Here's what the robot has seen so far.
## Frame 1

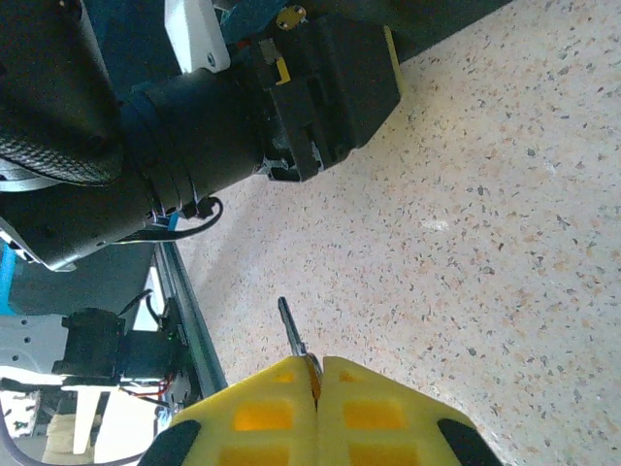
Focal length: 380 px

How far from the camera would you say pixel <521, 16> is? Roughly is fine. ~179 mm.
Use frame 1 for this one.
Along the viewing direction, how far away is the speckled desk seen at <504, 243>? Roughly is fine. ~166 mm.
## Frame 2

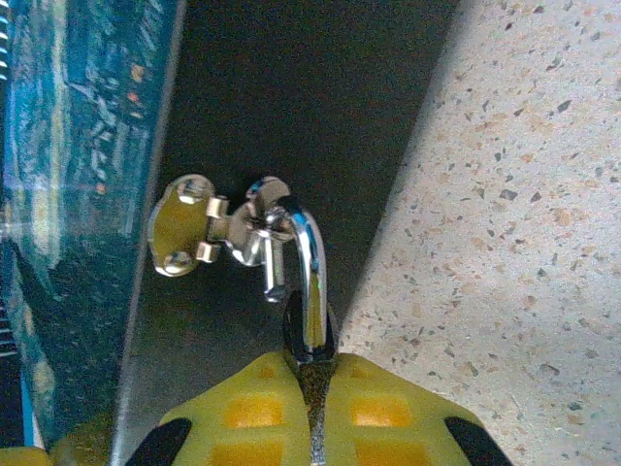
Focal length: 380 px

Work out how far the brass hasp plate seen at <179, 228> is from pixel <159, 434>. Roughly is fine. ~39 mm.
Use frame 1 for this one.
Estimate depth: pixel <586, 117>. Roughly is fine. ~147 mm.
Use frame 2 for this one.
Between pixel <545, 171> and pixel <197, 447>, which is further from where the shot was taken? Pixel <545, 171>.
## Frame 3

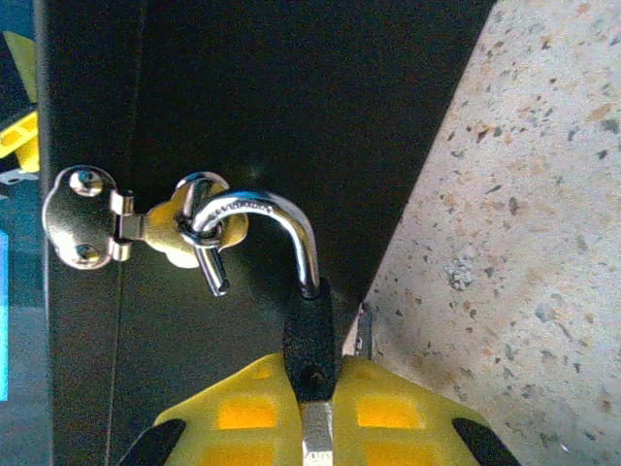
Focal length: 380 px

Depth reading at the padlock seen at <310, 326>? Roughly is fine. ~86 mm.
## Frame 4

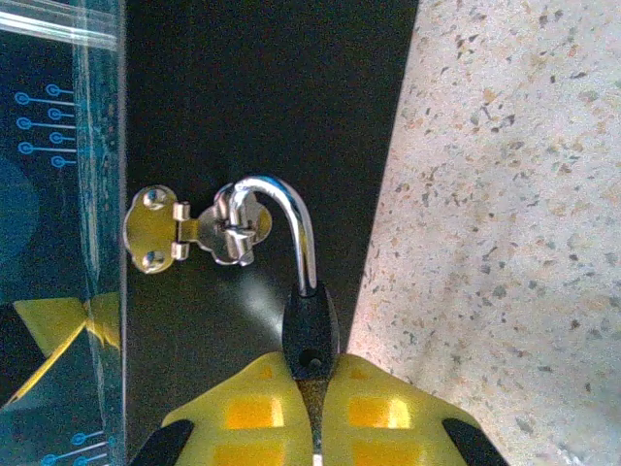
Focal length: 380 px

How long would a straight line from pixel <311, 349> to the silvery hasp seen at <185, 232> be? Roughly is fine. ~42 mm.
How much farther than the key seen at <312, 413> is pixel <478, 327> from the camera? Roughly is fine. ~41 mm.
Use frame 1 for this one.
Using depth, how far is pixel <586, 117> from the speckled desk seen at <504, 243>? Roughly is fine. ~58 mm.
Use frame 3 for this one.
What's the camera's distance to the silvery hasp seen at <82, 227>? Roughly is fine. ~76 mm.
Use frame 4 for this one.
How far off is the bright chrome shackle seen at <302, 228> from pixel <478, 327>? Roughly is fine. ~61 mm.
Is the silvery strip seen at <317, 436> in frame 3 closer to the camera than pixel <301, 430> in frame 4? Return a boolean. False
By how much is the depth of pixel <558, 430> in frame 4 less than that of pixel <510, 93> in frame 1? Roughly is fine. 84 mm.
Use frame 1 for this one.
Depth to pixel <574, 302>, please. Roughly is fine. ~139 mm.
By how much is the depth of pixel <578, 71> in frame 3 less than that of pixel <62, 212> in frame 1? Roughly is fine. 71 mm.
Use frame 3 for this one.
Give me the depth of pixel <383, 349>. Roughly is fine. ~113 mm.
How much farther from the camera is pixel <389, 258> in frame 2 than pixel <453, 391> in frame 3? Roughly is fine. 54 mm.
